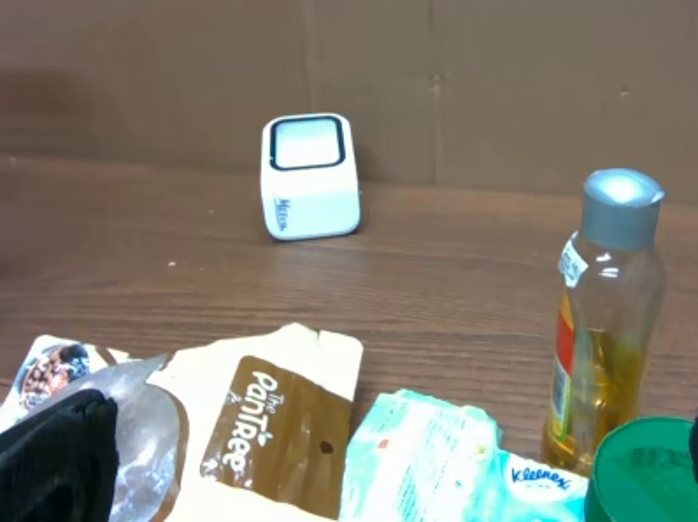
> Looking down the gripper's axis, how far ahead of the tips is the yellow bottle located at (611, 268)?
About 13.4 centimetres.
> Determine whether the gripper is lined up with the yellow bottle located at (611, 268) to a tolerance of 3.8 centimetres. Return a boolean.
False
